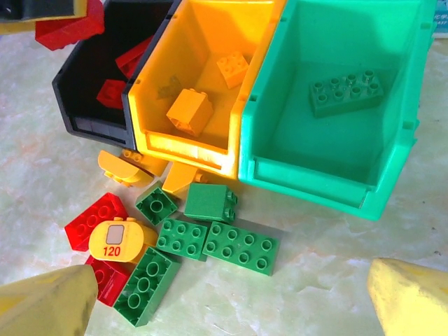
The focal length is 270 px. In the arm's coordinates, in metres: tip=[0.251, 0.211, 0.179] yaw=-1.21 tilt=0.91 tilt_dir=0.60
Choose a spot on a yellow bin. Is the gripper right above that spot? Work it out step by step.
Yellow bin: at (206, 31)
Where the gripper would land: (286, 287)
Error right in the image: about -0.059 m
Error up in the image: about 0.287 m
Image right, in the arm's axes = (cos(yaw), sin(yaw)) = (cos(-1.21), sin(-1.21)) = (0.353, -0.936)
Image up, in the arm's axes = (-sin(yaw), cos(yaw)) = (0.936, 0.353)
Move = error right * image right + error up * image up = -0.059 * (0.353, -0.936) + 0.287 * (0.936, 0.353) = (0.248, 0.157) m
Target = tip + move = (0.251, 0.211) + (0.248, 0.157) = (0.499, 0.368) m
Distance to move = sqrt(0.248^2 + 0.157^2) = 0.294 m
Lined up (within 0.02 m)? 0.294 >= 0.02, so no
